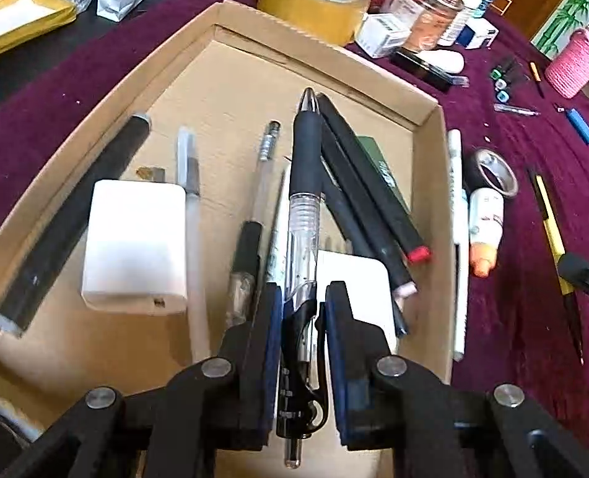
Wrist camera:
What's the as-the-crow-flies distance from the spot at pixel (570, 209) to the spot at pixel (320, 64)?
(A) 54.7 cm
(B) 34.0 cm
(C) 21.1 cm
B
Depth to the spot at pixel (427, 271), please.
(A) 11.9 cm
(B) 6.4 cm
(C) 22.2 cm
(D) 3.5 cm
C
Is the spot at pixel (570, 209) nearer to the camera than the spot at pixel (534, 358), or the other way round?
(A) the spot at pixel (570, 209)
(B) the spot at pixel (534, 358)
B
which is nearer, the spot at pixel (169, 185) or the spot at pixel (320, 64)
(A) the spot at pixel (320, 64)
(B) the spot at pixel (169, 185)
B
Find the distance between the spot at pixel (516, 301) and the camera.
(A) 27.0 cm
(B) 53.0 cm
A
How long would a straight line from the spot at pixel (374, 53) to the spot at pixel (169, 185) be?
(A) 28.7 cm
(B) 19.8 cm
(C) 13.6 cm
A
How far is the spot at pixel (374, 53) from where the picture was taken?
(A) 16.1 cm
(B) 24.0 cm
(C) 35.9 cm
(D) 10.8 cm
C
What's the as-the-crow-flies distance from the spot at pixel (427, 271) to the spot at pixel (516, 301)?
(A) 11.5 cm
(B) 18.1 cm
A
